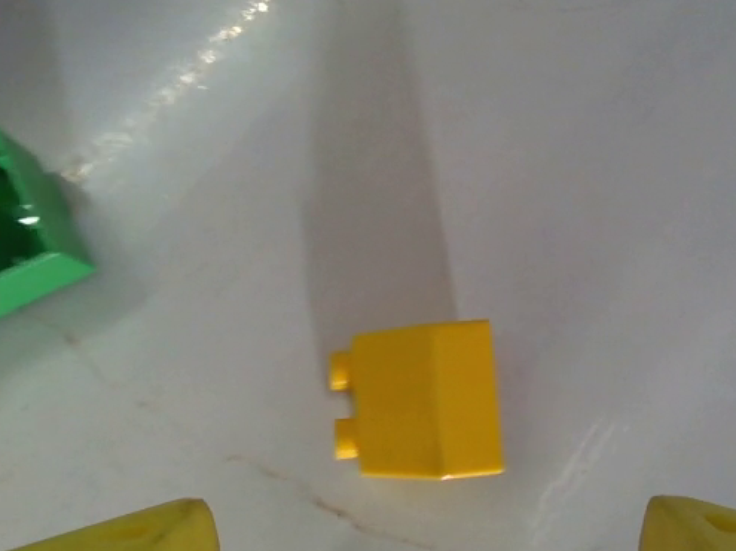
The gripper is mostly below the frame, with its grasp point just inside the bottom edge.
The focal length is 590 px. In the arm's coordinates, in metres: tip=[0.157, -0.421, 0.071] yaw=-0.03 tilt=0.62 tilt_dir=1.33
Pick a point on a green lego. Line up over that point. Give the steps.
Green lego: pixel (12, 248)
Spot straight below the gripper: (395, 484)
Error right in the picture ≈ -0.084 m
Error up in the picture ≈ 0.053 m
Picture right, in the arm's axes = (cos(yaw), sin(yaw)) = (cos(-0.03), sin(-0.03)) = (1.000, -0.030)
Picture up, in the arm's axes = (-sin(yaw), cos(yaw)) = (0.030, 1.000)
Move = error right × picture right + error up × picture up = -0.084 × (1.000, -0.030) + 0.053 × (0.030, 1.000) = (-0.082, 0.056) m
New position = tip + move = (0.157, -0.421) + (-0.082, 0.056) = (0.075, -0.365) m
Length of the move = √((-0.082)² + 0.056²) = 0.099 m
Already lined up (within 0.02 m)? 0.099 ≥ 0.02, so no
